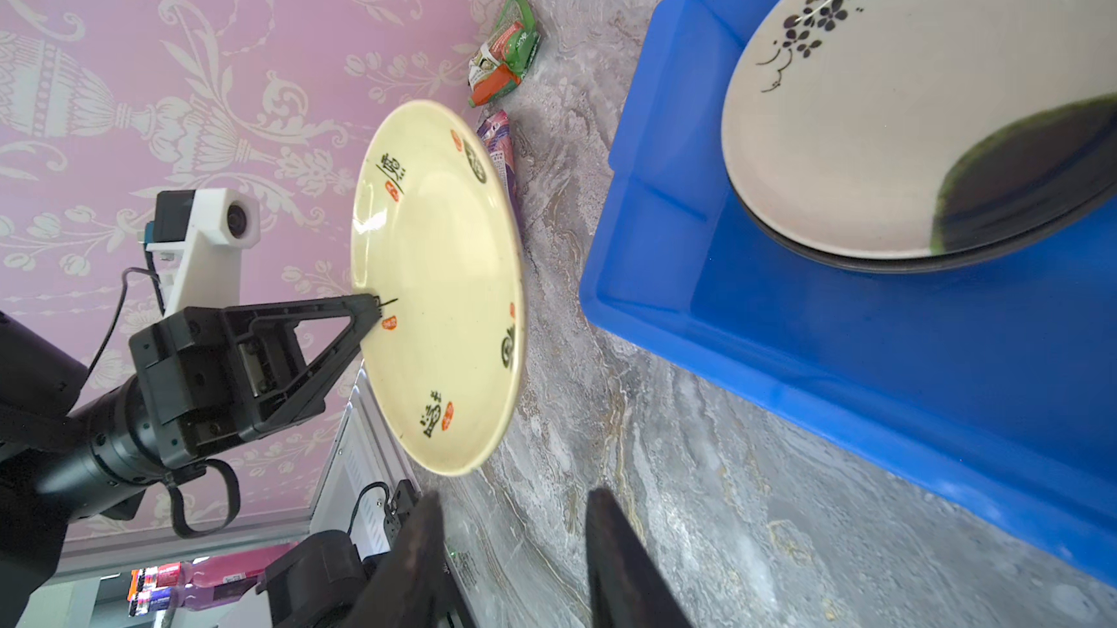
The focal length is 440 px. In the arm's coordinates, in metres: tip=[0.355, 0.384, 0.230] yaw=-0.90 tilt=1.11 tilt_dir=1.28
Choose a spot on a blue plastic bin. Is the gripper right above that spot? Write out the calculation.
Blue plastic bin: pixel (964, 374)
Where the gripper would land: (815, 468)
Offset right in the image: about 0.066 m
Offset up in the image: about 0.038 m
Image right, in the arm's axes = (cos(yaw), sin(yaw)) = (cos(-0.90), sin(-0.90)) = (0.622, -0.783)
Image up, in the arm's axes = (-sin(yaw), cos(yaw)) = (0.783, 0.622)
Move = offset right * image right + offset up * image up = 0.066 * (0.622, -0.783) + 0.038 * (0.783, 0.622) = (0.071, -0.028) m
Target = tip + move = (0.355, 0.384) + (0.071, -0.028) = (0.426, 0.356) m
Distance to move = sqrt(0.071^2 + (-0.028)^2) = 0.076 m
Lined up (within 0.02 m)? 0.076 >= 0.02, so no
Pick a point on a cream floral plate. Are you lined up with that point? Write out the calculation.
Cream floral plate: pixel (438, 249)
Where the gripper would land: (815, 468)
Offset right in the image: about -0.087 m
Offset up in the image: about 0.093 m
Image right, in the arm's axes = (cos(yaw), sin(yaw)) = (cos(-0.90), sin(-0.90)) = (0.622, -0.783)
Image up, in the arm's axes = (-sin(yaw), cos(yaw)) = (0.783, 0.622)
Move = offset right * image right + offset up * image up = -0.087 * (0.622, -0.783) + 0.093 * (0.783, 0.622) = (0.019, 0.126) m
Target = tip + move = (0.355, 0.384) + (0.019, 0.126) = (0.374, 0.510) m
Distance to move = sqrt(0.019^2 + 0.126^2) = 0.127 m
Lined up (within 0.02 m)? 0.127 >= 0.02, so no
